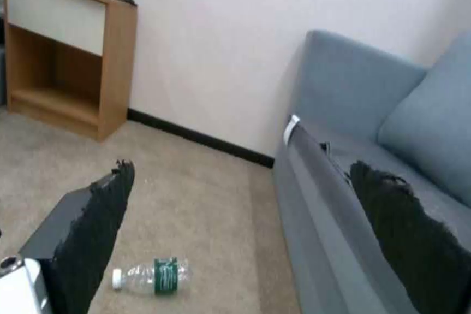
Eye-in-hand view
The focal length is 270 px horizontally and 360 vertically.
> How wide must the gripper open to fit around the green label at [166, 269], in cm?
Looks like 5.2 cm.
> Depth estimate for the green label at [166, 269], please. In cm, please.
Its depth is about 61.8 cm.
